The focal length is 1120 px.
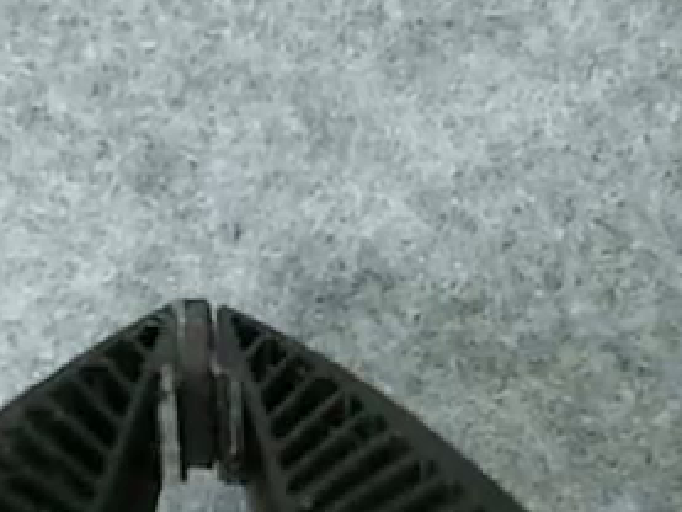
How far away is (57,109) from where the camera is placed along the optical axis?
0.456 feet

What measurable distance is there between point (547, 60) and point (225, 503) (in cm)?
7.1

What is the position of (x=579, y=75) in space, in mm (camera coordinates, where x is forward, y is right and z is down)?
(147, 31, -24)

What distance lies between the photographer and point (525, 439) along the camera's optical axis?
5.94 inches

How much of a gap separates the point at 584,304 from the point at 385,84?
3.9cm

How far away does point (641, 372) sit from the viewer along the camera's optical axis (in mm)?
152

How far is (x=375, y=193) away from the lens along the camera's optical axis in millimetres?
145

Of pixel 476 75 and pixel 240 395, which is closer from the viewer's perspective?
pixel 240 395

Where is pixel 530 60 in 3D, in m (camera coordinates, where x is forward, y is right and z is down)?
(0.146, 0.025, -0.026)

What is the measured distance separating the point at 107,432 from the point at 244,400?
0.55 inches

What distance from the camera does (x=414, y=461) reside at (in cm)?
10.1

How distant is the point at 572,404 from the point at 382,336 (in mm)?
27

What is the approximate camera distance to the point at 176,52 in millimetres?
140

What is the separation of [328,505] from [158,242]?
54 millimetres

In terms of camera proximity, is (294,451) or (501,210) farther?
(501,210)

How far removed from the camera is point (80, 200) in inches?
5.54

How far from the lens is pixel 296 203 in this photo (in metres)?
0.144

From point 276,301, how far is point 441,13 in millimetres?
43

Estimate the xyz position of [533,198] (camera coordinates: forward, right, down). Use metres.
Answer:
(0.148, 0.025, -0.008)

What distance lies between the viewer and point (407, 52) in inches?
5.68
